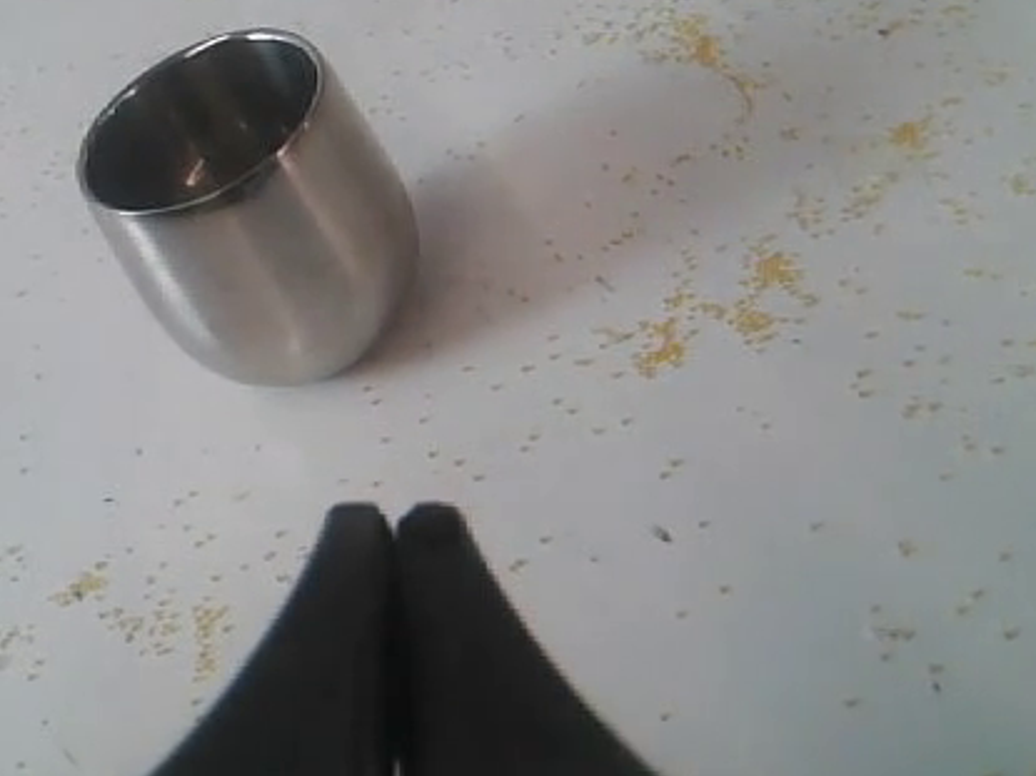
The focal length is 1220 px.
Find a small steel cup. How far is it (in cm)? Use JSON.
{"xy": [243, 190], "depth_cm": 27.7}
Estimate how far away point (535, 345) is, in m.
0.31
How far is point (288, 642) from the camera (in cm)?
8.9
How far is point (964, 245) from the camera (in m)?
0.29
